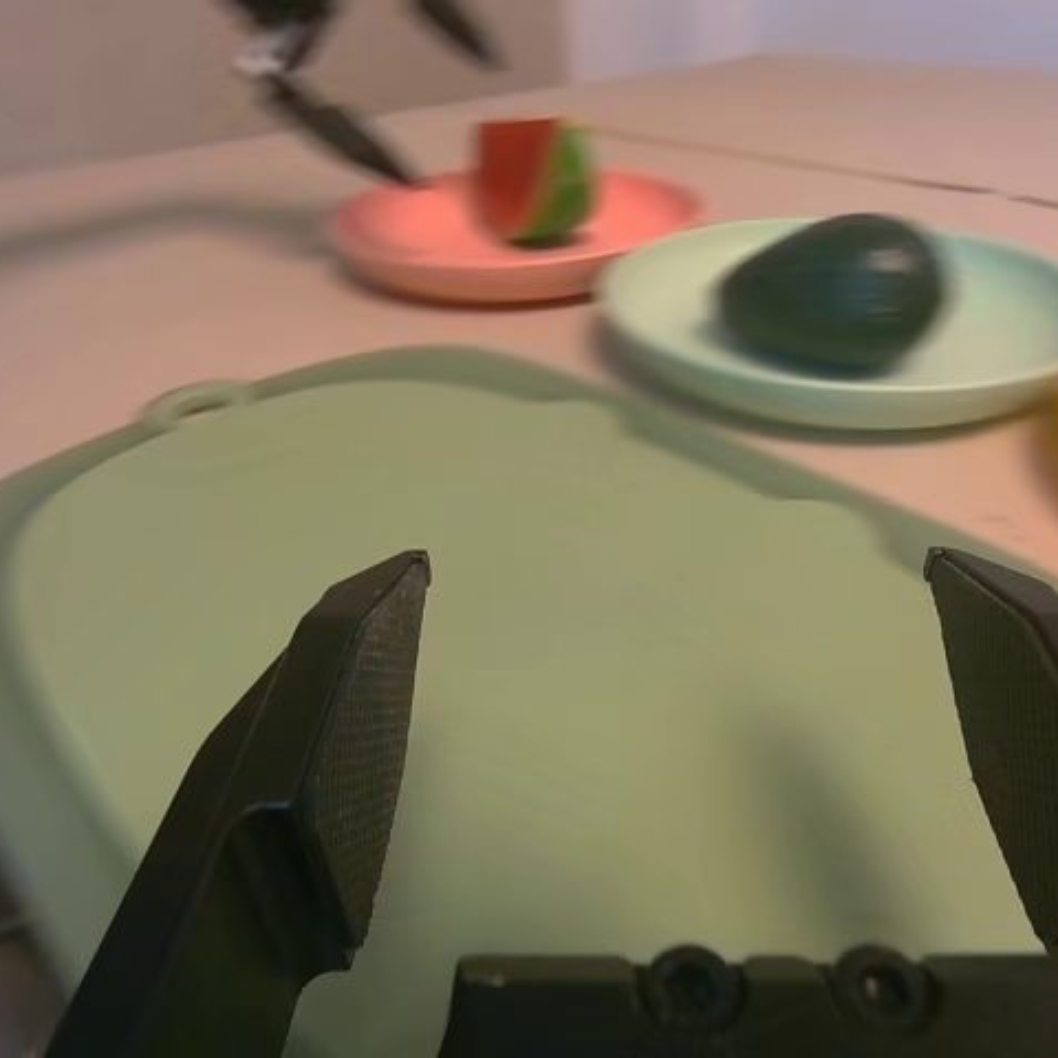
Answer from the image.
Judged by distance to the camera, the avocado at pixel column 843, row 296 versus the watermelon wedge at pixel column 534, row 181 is closer.
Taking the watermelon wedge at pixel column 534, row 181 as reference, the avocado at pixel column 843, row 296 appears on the right side in the photo.
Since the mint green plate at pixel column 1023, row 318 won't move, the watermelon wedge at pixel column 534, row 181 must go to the right in the image to meet it.
